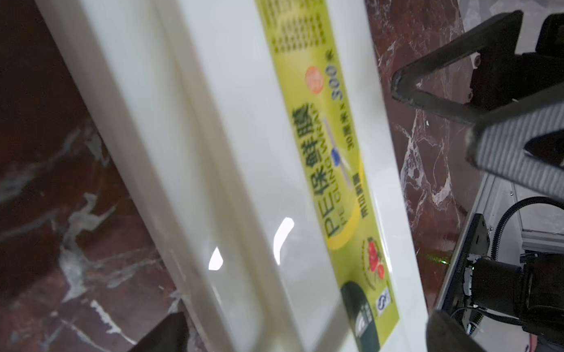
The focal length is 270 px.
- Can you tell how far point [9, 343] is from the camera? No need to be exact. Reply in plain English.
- From where the picture was taken, point [9, 343] is about 12 cm away.
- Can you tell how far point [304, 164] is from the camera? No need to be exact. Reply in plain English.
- From where the picture was taken, point [304, 164] is about 9 cm away.
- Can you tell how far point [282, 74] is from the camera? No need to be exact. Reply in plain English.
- From where the picture was taken, point [282, 74] is about 8 cm away.
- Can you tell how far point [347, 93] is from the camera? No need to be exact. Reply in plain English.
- From where the picture was taken, point [347, 93] is about 10 cm away.
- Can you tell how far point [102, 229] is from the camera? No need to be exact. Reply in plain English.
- From where the picture was taken, point [102, 229] is about 13 cm away.
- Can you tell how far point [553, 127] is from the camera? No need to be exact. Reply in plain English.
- From where the picture was taken, point [553, 127] is about 8 cm away.
